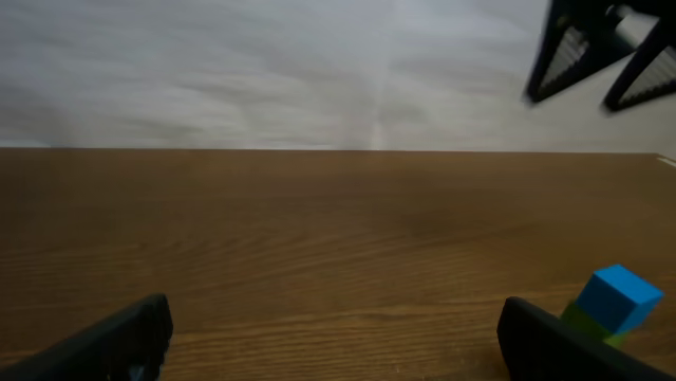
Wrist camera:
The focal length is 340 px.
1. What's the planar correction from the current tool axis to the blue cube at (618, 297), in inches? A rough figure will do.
right by 7 inches / down by 3 inches
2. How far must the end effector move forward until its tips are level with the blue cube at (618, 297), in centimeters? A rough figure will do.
10 centimeters
